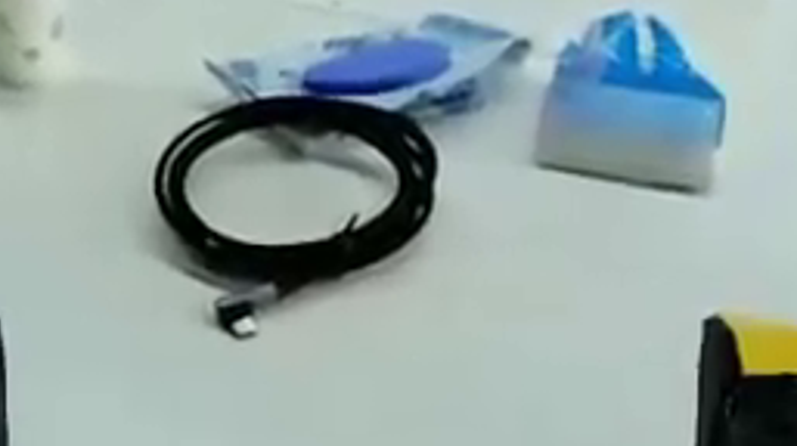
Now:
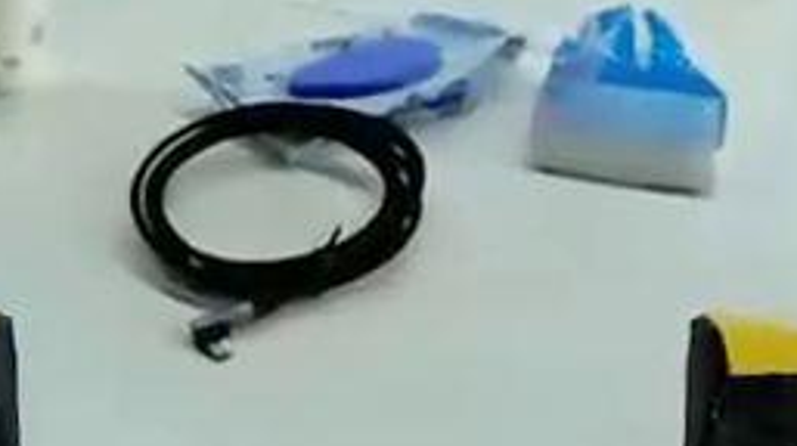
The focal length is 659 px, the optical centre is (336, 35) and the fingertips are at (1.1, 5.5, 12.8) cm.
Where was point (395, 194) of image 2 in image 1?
[408, 185]
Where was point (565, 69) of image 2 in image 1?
[570, 71]
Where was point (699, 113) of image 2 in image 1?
[699, 114]
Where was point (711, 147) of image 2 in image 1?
[710, 146]
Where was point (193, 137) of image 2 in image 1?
[212, 128]
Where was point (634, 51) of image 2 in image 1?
[636, 54]
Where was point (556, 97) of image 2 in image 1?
[562, 97]
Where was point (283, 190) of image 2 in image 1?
[301, 179]
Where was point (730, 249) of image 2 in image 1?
[730, 247]
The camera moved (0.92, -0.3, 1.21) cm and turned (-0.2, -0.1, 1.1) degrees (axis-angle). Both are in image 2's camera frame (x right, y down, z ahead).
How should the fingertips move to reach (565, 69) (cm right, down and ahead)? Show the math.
Match in image 1: (570, 71)
Lens distortion: small
Without the rotation = (570, 71) rotated by (0.2, 0.1, -1.1) degrees = (572, 64)
Disparity in x = 572 − 565 = 7 px, too small to triangulate
Depth by eye ≈ 33.0 cm
Right of the camera ≈ 12.0 cm
Down from the camera ≈ 1.8 cm
Offset = (right, down, depth) − fingertips = (12.0, 1.8, 33.0) − (1.1, 5.5, 12.8) = (10.9, -3.7, 20.2) cm
Would closing now pinch that exact spot? no
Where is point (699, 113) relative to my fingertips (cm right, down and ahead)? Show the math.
Match in image 1: (699, 114)
Lens distortion: too large to triangulate
Depth by eye ≈ 29.5 cm
Right of the camera ≈ 18.3 cm
Down from the camera ≈ 3.9 cm
Offset = (right, down, depth) − fingertips = (18.3, 3.9, 29.5) − (1.1, 5.5, 12.8) = (17.2, -1.6, 16.7) cm
Would closing now pinch that exact spot? no
